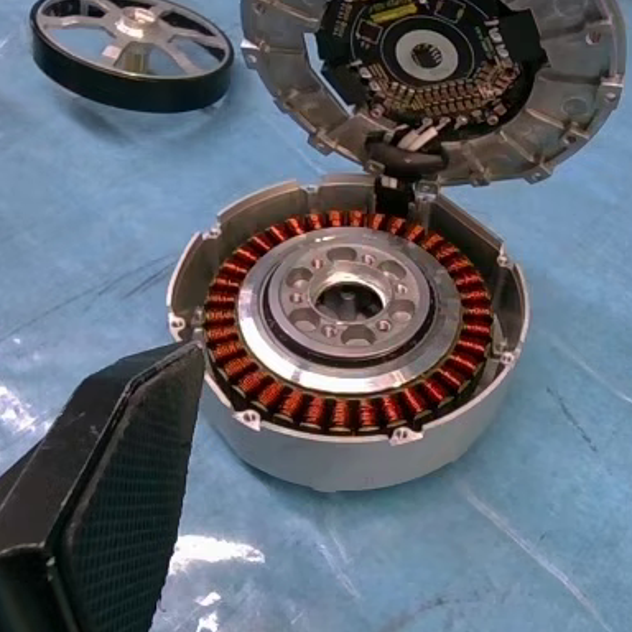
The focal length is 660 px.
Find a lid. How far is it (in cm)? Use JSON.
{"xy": [440, 38], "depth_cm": 15.7}
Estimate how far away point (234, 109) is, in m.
0.277
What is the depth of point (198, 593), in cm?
14.7
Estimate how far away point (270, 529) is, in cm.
15.6
